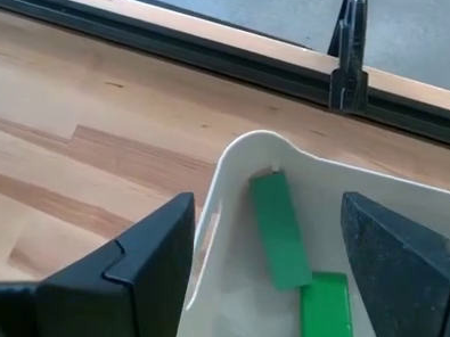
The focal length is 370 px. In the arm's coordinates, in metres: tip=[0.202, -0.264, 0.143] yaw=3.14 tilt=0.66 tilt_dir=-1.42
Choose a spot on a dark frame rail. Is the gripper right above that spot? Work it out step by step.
Dark frame rail: pixel (206, 47)
Going straight down, the gripper lands at: (278, 233)
Error right in the picture ≈ -0.051 m
Error up in the picture ≈ 0.142 m
Picture right, in the arm's axes = (cos(yaw), sin(yaw)) = (cos(3.14), sin(3.14)) = (-1.000, 0.002)
Picture up, in the arm's axes = (-sin(yaw), cos(yaw)) = (-0.002, -1.000)
Move = error right * picture right + error up * picture up = -0.051 * (-1.000, 0.002) + 0.142 * (-0.002, -1.000) = (0.051, -0.142) m
Goal = tip + move = (0.202, -0.264) + (0.051, -0.142) = (0.253, -0.406) m
Distance to move = sqrt(0.051^2 + (-0.142)^2) = 0.151 m
Lined up (within 0.02 m)? 0.151 >= 0.02, so no
